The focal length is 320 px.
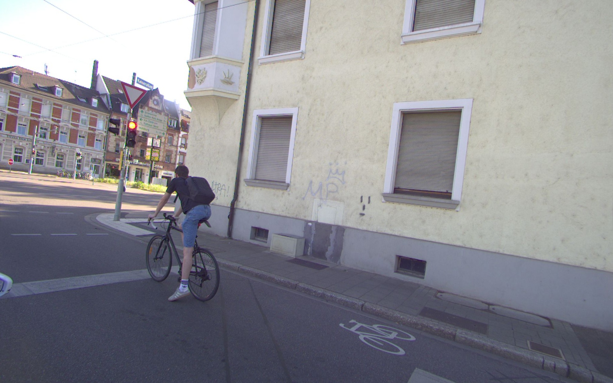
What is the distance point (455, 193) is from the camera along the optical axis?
6114 millimetres

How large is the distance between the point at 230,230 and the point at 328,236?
120 inches

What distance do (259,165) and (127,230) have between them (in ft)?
13.4

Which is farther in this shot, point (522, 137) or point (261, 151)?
point (261, 151)

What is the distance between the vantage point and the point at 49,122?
4729 cm

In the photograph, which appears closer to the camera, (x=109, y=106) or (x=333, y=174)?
(x=333, y=174)

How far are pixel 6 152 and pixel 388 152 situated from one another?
57361 millimetres

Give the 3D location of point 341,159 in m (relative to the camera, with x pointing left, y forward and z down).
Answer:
(-0.79, 7.43, -0.91)

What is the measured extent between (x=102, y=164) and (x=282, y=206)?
57972 mm

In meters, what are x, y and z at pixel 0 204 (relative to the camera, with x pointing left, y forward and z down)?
(10.20, 10.44, 0.14)

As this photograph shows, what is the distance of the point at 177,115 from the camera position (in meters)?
68.0

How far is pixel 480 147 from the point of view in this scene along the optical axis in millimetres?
5929

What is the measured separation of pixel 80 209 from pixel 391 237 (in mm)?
11656

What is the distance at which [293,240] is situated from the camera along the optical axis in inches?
291

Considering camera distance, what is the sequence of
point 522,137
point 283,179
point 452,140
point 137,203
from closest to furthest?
point 522,137, point 452,140, point 283,179, point 137,203

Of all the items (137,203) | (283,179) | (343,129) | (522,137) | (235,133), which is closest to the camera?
(522,137)

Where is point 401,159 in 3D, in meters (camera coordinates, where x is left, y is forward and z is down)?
(-2.04, 6.85, -0.85)

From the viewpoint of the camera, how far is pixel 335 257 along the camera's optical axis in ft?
23.9

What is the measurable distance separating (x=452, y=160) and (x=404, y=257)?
6.94ft

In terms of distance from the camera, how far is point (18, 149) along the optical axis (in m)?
45.3

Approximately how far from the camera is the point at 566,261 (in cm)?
520

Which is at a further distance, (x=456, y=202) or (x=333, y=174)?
(x=333, y=174)

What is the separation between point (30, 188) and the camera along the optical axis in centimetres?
1762
